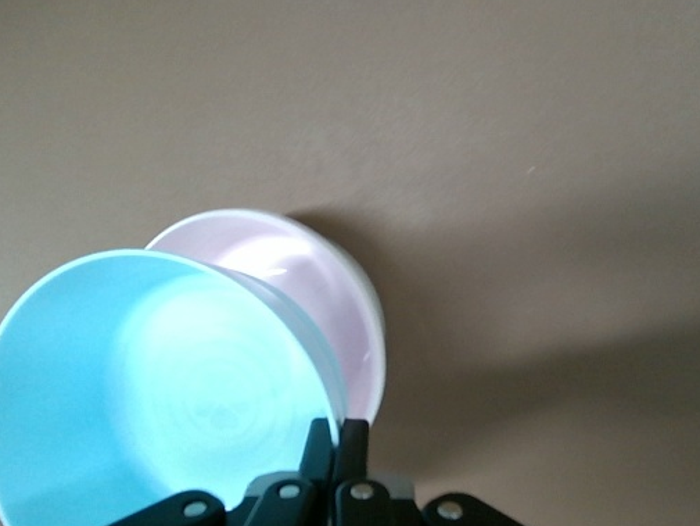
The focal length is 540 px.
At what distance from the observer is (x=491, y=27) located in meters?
0.227

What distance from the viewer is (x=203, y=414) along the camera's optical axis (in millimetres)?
199

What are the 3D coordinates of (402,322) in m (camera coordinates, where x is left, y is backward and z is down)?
(-0.025, -0.253, 0.028)

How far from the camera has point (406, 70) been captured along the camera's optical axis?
240mm

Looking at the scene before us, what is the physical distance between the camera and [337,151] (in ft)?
0.834

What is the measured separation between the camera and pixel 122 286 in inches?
7.06

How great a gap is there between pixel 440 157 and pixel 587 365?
11.2 centimetres

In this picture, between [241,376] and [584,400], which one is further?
[584,400]

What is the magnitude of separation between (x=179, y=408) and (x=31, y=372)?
5.0 cm

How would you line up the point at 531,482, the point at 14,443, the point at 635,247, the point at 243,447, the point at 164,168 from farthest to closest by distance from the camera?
1. the point at 164,168
2. the point at 531,482
3. the point at 635,247
4. the point at 243,447
5. the point at 14,443

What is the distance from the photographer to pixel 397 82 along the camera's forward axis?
24.2 cm

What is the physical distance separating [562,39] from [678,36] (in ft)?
0.146

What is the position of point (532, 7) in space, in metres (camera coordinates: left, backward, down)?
(-0.077, -0.221, -0.108)

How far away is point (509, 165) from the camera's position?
0.231m

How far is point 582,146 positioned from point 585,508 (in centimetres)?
16.1

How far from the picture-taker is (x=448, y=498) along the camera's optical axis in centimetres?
11.1

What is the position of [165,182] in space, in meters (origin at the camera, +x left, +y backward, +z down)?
(0.096, -0.284, -0.042)

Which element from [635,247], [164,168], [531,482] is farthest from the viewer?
[164,168]

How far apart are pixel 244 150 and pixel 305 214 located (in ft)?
0.147

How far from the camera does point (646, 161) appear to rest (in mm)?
213

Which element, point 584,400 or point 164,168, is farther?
point 164,168

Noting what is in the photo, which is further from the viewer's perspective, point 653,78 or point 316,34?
point 316,34

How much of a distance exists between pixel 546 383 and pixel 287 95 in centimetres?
18.0
